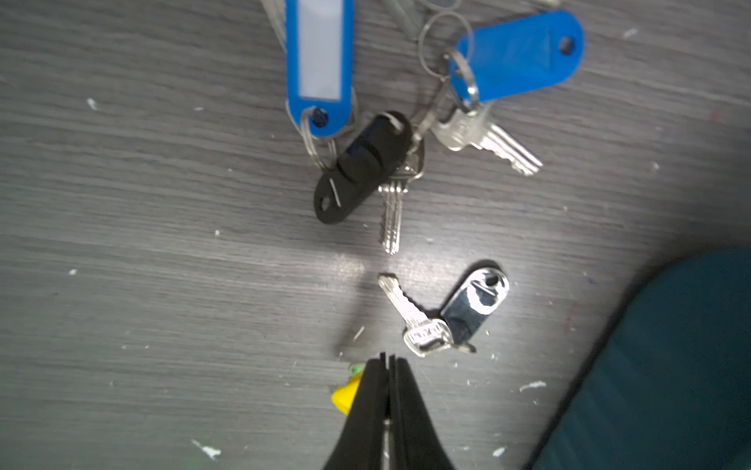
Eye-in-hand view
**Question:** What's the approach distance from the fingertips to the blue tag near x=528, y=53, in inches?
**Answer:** Close to 1.8 inches.

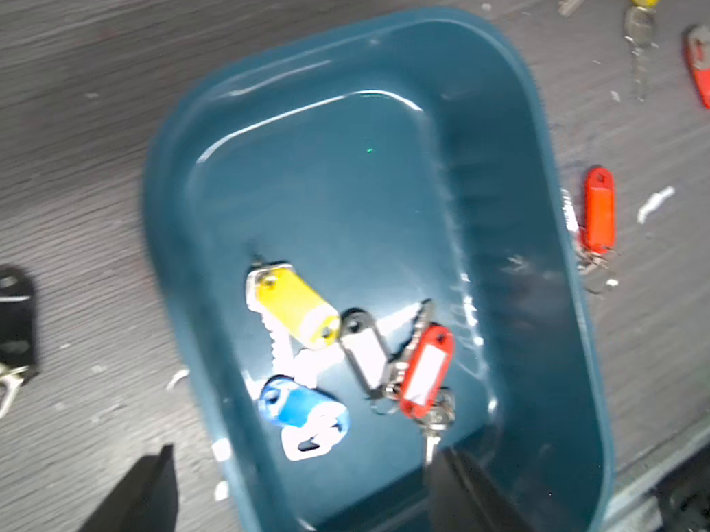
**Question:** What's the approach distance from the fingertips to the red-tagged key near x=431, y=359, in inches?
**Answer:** Close to 5.1 inches.

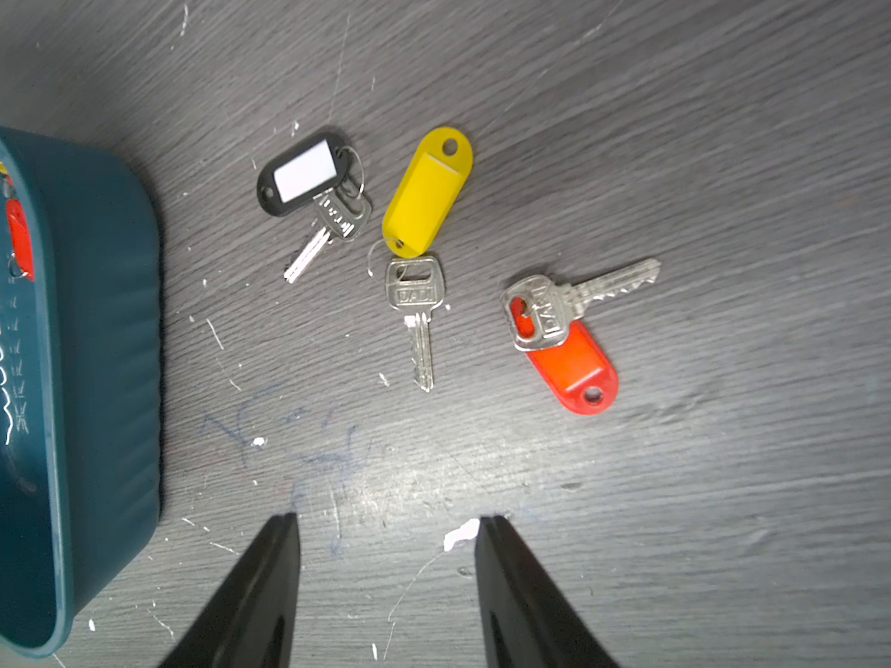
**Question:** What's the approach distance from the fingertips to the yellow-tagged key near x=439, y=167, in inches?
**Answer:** Close to 3.9 inches.

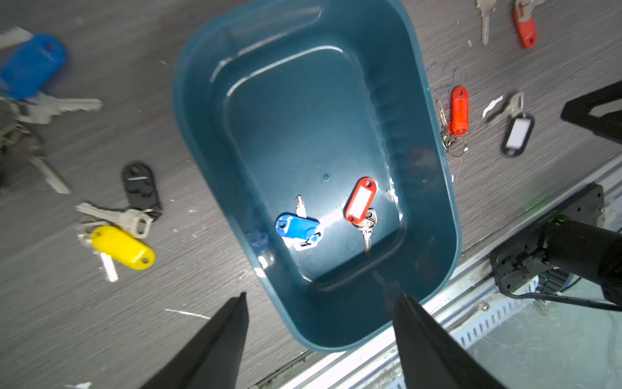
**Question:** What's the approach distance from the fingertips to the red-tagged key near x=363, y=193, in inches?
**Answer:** Close to 5.4 inches.

